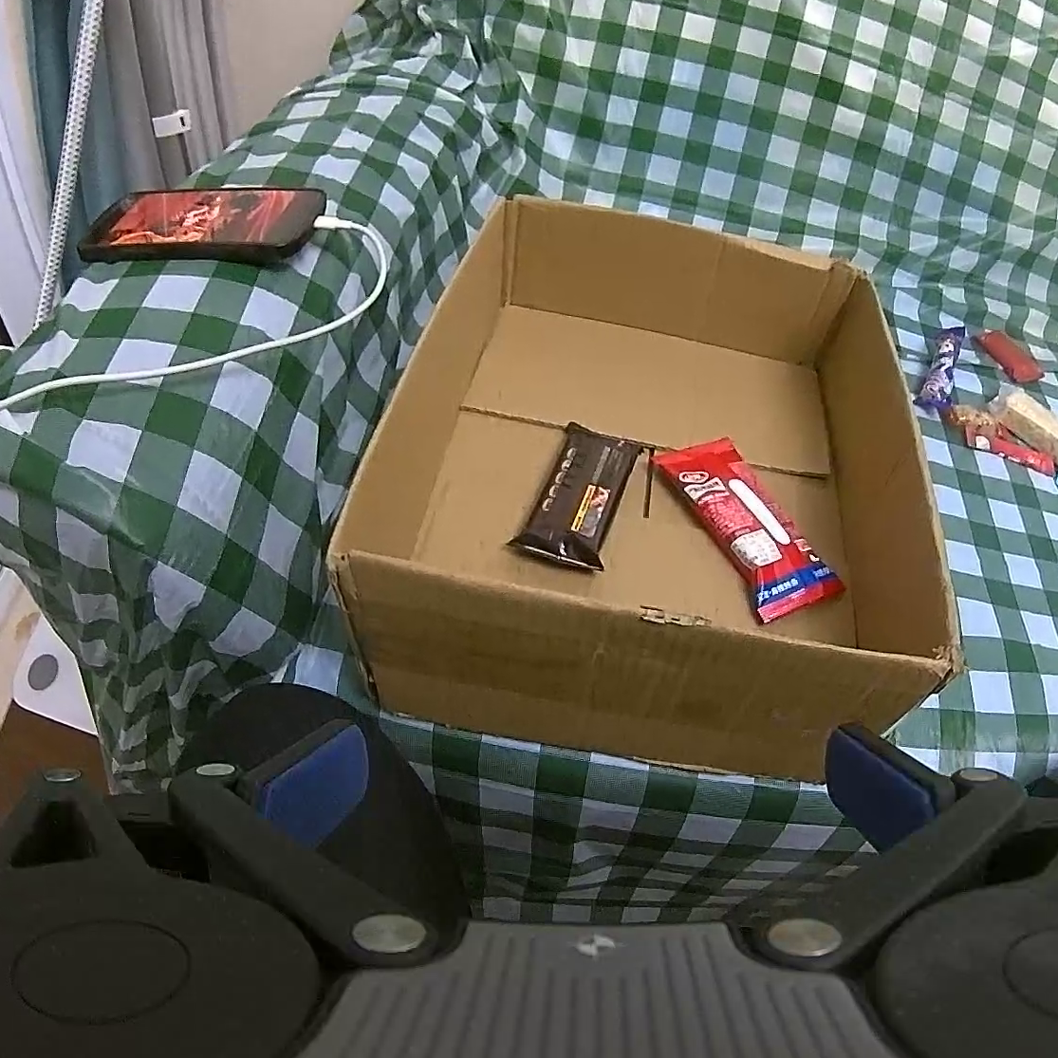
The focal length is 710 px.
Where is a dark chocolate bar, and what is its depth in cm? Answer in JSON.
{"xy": [570, 520], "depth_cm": 39.6}
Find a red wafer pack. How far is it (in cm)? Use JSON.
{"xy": [754, 533], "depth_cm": 40.4}
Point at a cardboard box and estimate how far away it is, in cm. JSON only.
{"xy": [670, 336], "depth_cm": 53.6}
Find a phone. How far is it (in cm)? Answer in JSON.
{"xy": [175, 225], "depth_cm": 33.3}
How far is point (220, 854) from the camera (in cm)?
7.1
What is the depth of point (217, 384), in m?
0.30
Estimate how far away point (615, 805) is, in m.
0.38
